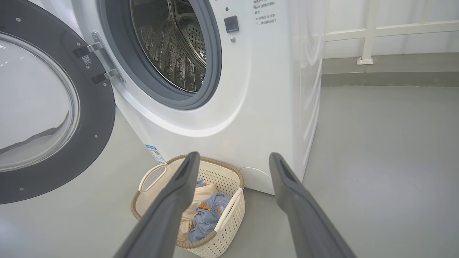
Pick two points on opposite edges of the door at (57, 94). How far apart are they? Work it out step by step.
True span ~ 44.9 cm
Edge pixels: (57, 18), (57, 187)
Span in the image = 187 - 18 = 169 px
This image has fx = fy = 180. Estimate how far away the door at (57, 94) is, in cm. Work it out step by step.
Depth = focal length * true span / span in the image = 180 * 44.9 / 169 = 47.8 cm
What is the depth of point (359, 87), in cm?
91.0
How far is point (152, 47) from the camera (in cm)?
55.7
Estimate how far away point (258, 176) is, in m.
0.501
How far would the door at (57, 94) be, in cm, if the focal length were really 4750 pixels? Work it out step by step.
Depth = focal length * true span / span in the image = 4750 * 44.9 / 169 = 1262.0 cm
